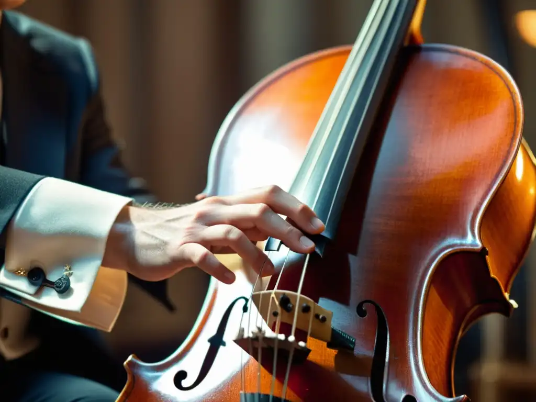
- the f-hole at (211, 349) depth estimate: 792 millimeters.
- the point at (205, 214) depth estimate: 815 millimeters.
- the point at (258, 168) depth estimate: 989 millimeters.
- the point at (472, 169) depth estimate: 879 millimeters.
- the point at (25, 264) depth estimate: 824 millimeters.
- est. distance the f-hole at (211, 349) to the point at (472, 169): 346 millimeters.
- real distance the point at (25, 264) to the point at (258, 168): 308 millimeters.
